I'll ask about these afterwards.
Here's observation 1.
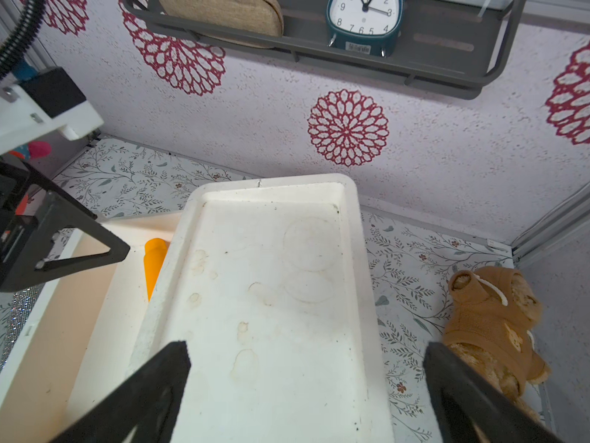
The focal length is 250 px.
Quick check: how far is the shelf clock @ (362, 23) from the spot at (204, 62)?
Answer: 351 mm
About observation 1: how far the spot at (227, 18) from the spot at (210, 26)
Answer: 31 mm
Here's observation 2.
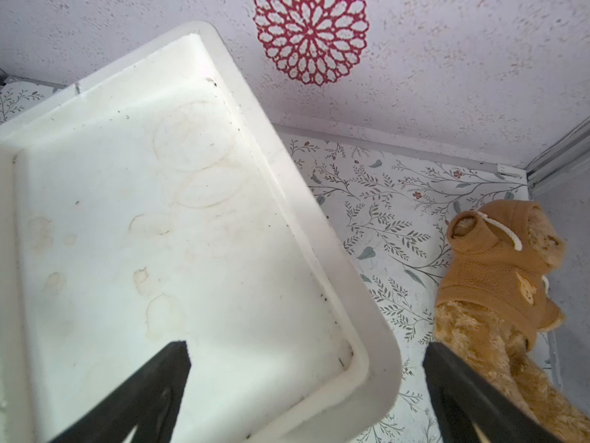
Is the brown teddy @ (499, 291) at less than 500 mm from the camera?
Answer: Yes
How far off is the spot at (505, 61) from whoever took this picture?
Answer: 325 mm
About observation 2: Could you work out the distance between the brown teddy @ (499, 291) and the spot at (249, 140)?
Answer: 327 mm
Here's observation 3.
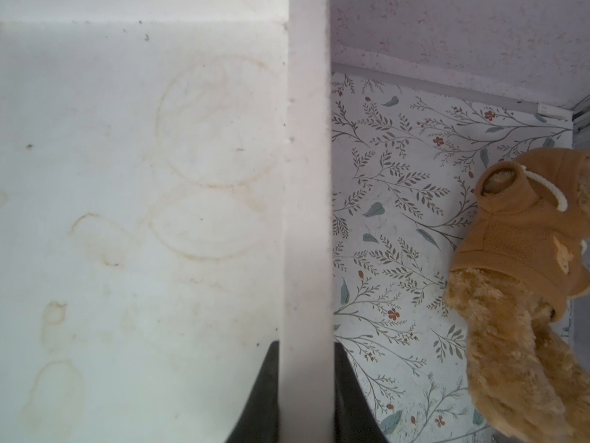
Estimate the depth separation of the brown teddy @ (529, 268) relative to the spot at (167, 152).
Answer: 126 mm
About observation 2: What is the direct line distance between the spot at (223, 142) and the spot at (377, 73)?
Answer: 322 mm
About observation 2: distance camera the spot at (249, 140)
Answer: 171 mm
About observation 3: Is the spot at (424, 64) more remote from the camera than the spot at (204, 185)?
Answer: Yes
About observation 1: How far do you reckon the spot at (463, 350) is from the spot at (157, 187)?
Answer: 711 mm
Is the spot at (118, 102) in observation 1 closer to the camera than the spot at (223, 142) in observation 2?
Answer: No
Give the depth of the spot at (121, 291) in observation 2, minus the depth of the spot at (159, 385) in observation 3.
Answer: 59 mm
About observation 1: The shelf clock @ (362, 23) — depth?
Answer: 276 mm
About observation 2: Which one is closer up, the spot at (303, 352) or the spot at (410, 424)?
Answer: The spot at (303, 352)
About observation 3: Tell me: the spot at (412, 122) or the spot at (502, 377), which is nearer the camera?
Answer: The spot at (502, 377)
